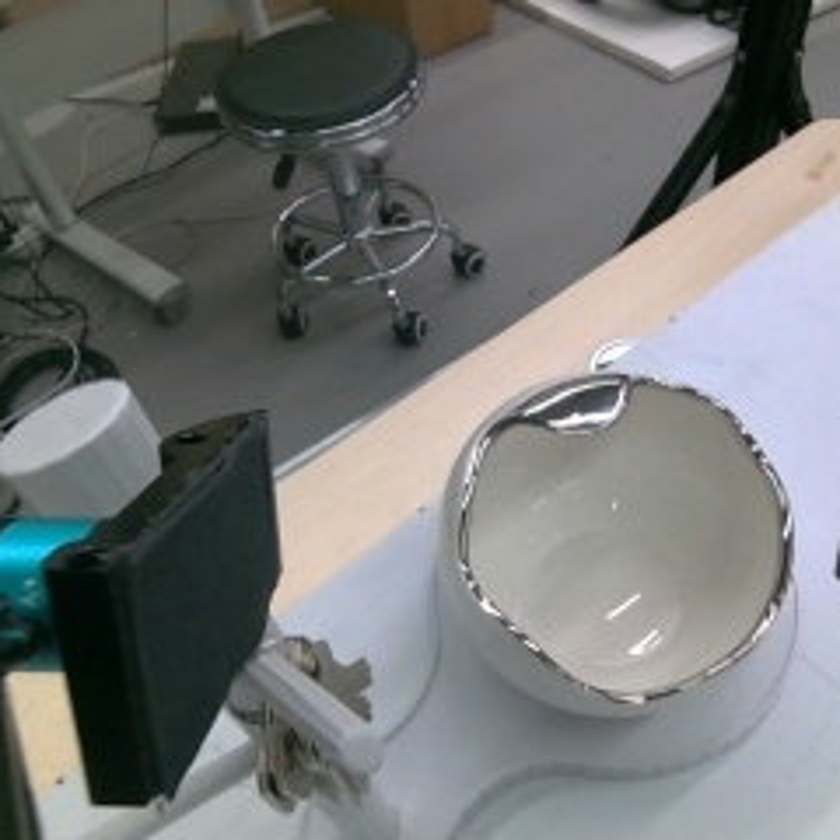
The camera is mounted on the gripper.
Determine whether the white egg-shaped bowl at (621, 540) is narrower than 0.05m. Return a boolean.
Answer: false
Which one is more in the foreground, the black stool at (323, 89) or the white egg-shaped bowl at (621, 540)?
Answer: the white egg-shaped bowl
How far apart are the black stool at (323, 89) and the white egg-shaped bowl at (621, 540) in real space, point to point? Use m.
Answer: 0.962m
